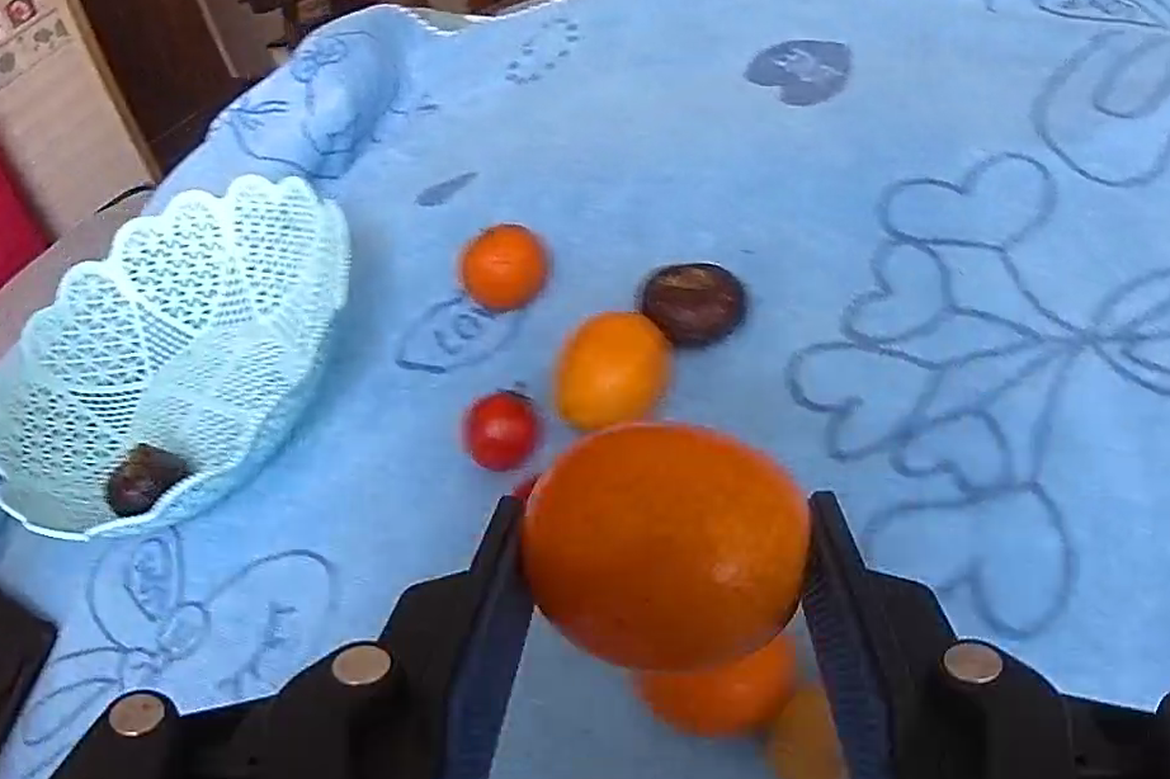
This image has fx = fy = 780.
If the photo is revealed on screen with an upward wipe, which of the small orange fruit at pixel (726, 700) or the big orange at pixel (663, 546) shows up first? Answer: the small orange fruit
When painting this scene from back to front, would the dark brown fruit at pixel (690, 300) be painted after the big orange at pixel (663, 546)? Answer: no
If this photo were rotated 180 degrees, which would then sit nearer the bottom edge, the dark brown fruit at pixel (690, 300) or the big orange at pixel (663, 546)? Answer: the dark brown fruit
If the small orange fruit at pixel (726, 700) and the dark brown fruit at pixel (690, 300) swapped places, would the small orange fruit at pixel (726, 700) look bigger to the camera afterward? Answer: no
